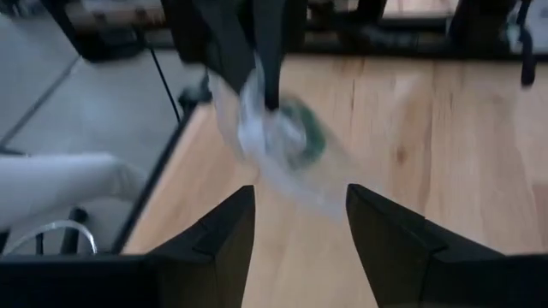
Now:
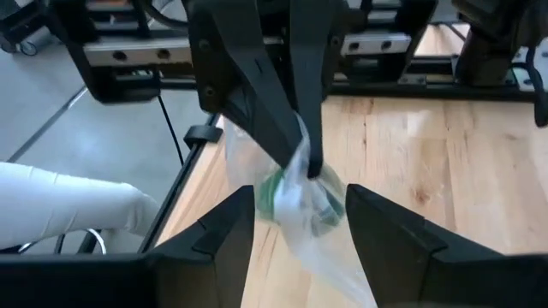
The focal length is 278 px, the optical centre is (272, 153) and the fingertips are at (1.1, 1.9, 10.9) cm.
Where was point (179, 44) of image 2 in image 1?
[153, 3]
